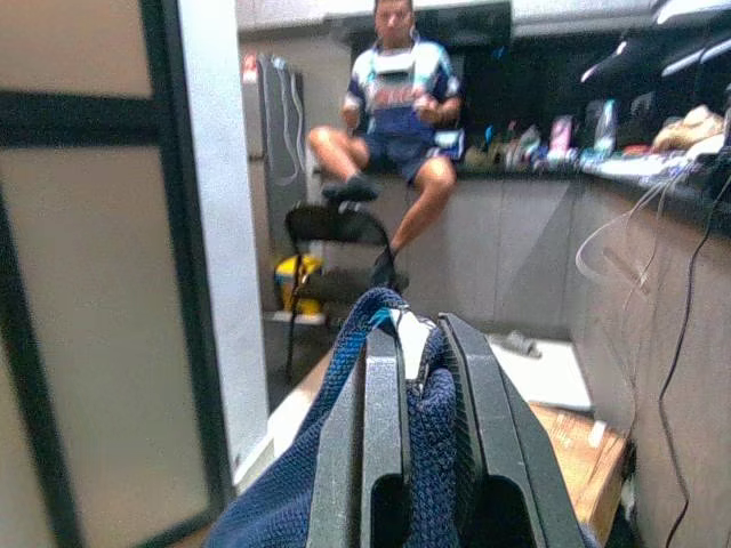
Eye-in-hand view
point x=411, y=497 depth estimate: 7 cm
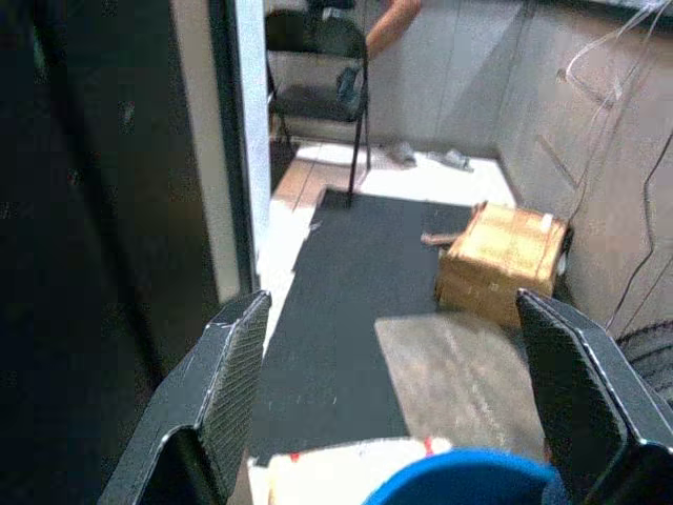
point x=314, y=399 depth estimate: 102 cm
